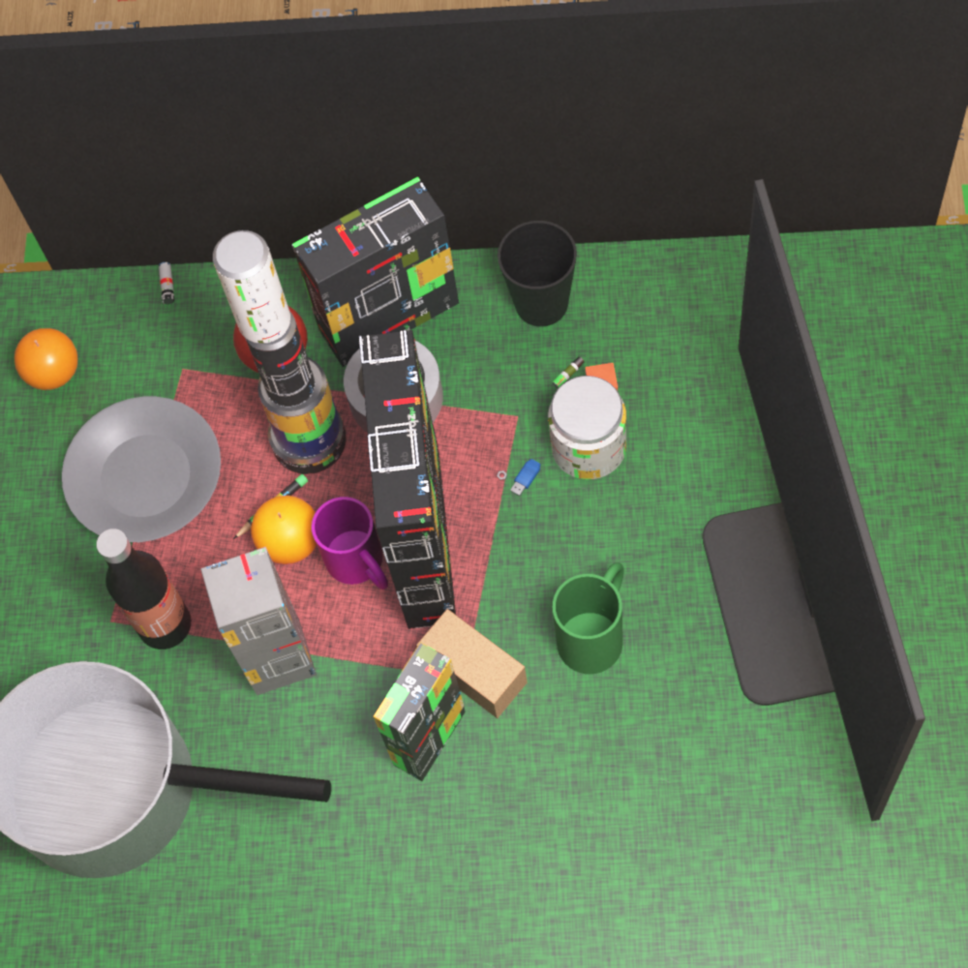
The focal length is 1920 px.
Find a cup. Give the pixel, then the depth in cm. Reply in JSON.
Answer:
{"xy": [538, 266], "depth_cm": 221.7}

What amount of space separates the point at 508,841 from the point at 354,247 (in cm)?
64.7

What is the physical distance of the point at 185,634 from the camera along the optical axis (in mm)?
2088

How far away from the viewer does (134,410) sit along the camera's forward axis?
7.194ft

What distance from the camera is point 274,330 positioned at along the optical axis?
74.65 inches

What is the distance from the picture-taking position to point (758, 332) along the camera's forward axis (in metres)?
1.945

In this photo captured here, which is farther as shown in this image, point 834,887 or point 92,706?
point 92,706

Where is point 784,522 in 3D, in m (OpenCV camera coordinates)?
(0.326, 0.042, 2.087)

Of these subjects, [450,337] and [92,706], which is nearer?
[92,706]

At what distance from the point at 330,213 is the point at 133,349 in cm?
42.1

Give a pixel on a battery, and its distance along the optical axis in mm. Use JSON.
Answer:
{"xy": [568, 372], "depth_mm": 2181}

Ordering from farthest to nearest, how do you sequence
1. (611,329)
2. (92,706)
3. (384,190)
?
(384,190)
(611,329)
(92,706)

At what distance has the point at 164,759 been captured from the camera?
203.4cm

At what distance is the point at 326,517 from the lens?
6.788 ft

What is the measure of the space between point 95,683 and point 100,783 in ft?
0.350

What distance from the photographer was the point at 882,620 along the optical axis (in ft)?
5.334

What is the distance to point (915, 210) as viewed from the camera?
101.07 inches

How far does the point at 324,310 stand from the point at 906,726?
0.816 m

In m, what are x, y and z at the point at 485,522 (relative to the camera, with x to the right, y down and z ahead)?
(0.002, 0.042, 2.123)
